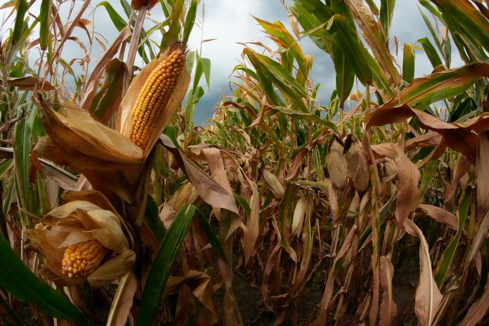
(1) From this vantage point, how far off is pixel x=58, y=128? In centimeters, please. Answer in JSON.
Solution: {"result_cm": 61.2}
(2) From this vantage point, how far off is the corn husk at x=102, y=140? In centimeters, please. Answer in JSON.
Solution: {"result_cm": 63.5}
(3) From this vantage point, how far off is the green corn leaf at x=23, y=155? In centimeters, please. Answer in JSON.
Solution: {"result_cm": 76.6}
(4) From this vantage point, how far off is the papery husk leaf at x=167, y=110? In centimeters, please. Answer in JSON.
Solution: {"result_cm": 70.2}
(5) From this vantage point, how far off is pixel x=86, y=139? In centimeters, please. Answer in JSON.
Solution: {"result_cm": 62.7}
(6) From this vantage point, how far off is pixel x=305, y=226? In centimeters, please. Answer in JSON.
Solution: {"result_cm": 107.3}
